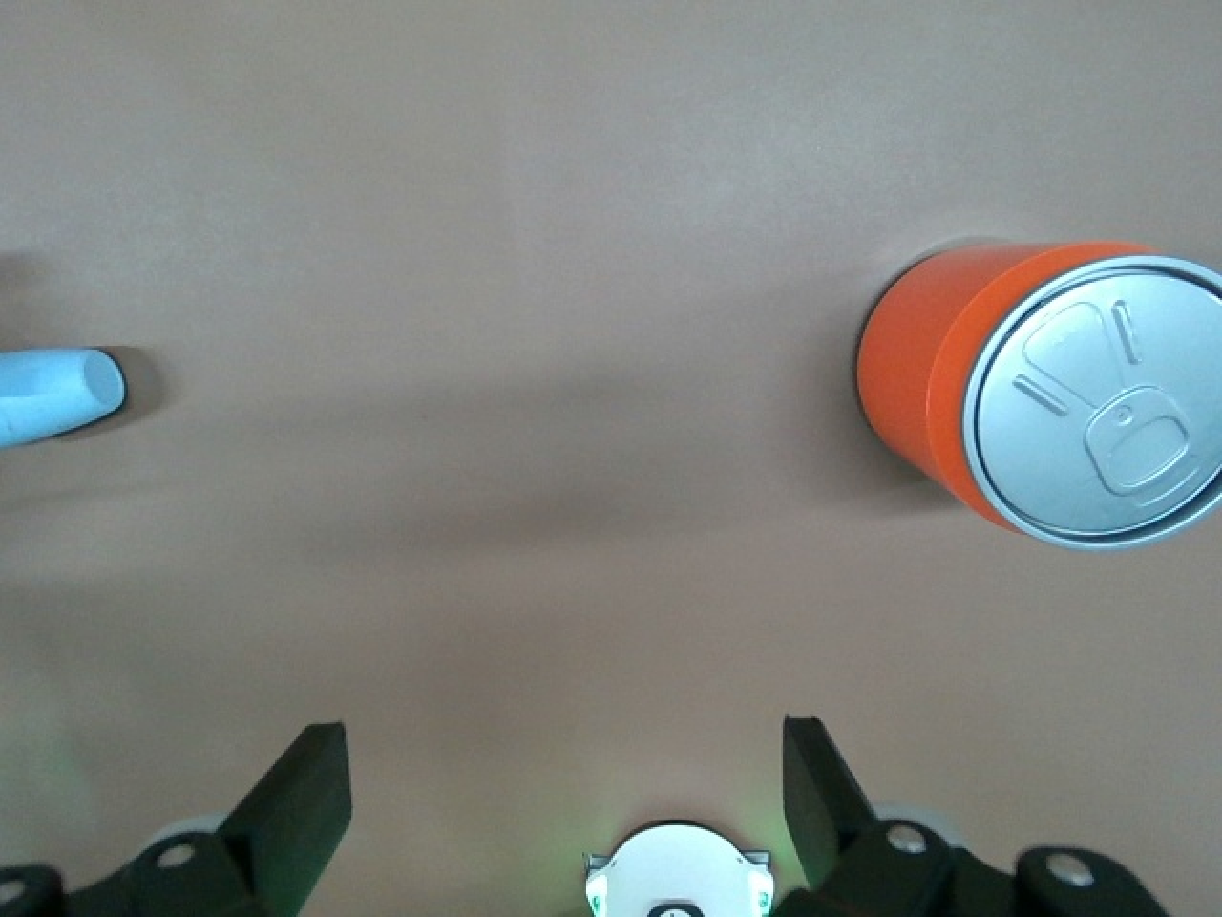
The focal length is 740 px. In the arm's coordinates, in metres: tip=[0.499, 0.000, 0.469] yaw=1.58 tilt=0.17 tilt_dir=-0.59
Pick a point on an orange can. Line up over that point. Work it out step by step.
Orange can: at (1045, 377)
Going straight down, the gripper lands at: (648, 391)
Offset right in the picture ≈ 0.222 m
Offset up in the picture ≈ 0.040 m
Picture right, in the arm's axes = (cos(yaw), sin(yaw)) = (cos(1.58), sin(1.58)) = (-0.009, 1.000)
Picture up, in the arm's axes = (-sin(yaw), cos(yaw)) = (-1.000, -0.009)
Move = offset right · picture right + offset up · picture up = 0.222 · (-0.009, 1.000) + 0.040 · (-1.000, -0.009) = (-0.042, 0.222) m
Target = tip + move = (0.499, 0.000) + (-0.042, 0.222) = (0.457, 0.222) m
Distance to move = √((-0.042)² + 0.222²) = 0.226 m
Lined up to begin with (within 0.02 m)? 0.226 ≥ 0.02, so no
